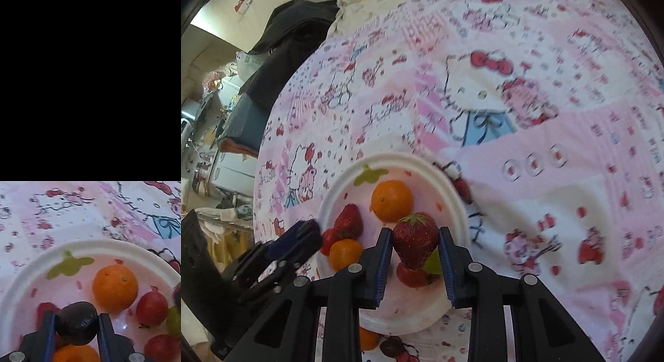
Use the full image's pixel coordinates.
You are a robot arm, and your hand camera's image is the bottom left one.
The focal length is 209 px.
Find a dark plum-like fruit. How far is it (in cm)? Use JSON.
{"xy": [76, 324], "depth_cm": 10.8}
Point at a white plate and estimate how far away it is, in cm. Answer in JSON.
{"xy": [19, 292], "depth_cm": 17.5}
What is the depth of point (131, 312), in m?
0.200
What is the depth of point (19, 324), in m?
0.165
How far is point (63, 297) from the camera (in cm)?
19.5
